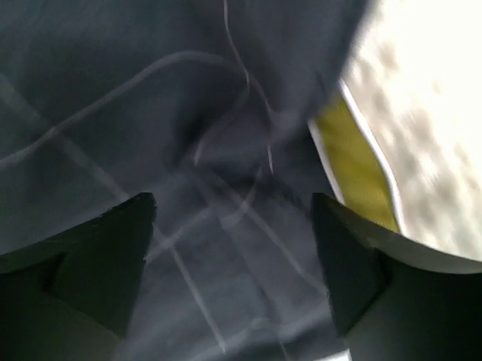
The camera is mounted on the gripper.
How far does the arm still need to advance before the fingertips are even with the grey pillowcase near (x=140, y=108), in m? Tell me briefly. The gripper's remaining advance to be level with the grey pillowcase near (x=140, y=108) is 0.037 m.
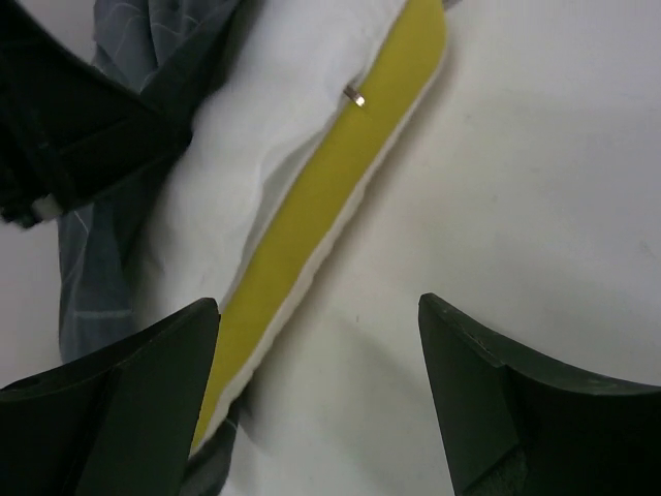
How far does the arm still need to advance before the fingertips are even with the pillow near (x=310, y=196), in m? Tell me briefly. The gripper's remaining advance to be level with the pillow near (x=310, y=196) is 0.058 m.
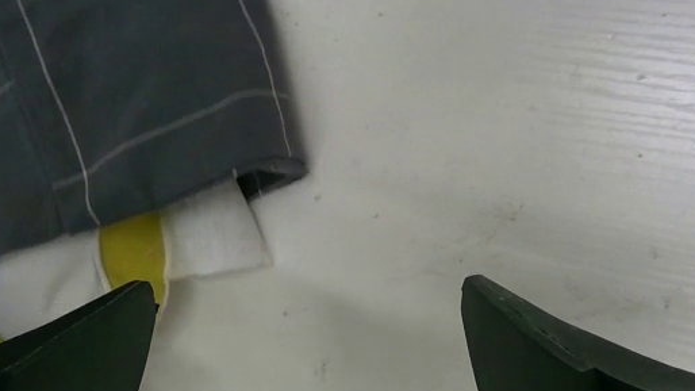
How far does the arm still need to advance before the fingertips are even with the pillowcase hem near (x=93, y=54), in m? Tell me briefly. The gripper's remaining advance to be level with the pillowcase hem near (x=93, y=54) is 0.155 m.
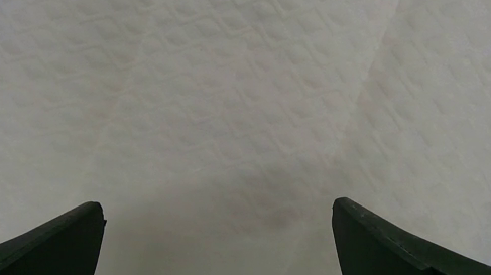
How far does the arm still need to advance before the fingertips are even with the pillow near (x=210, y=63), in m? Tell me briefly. The gripper's remaining advance to be level with the pillow near (x=210, y=63) is 0.089 m.
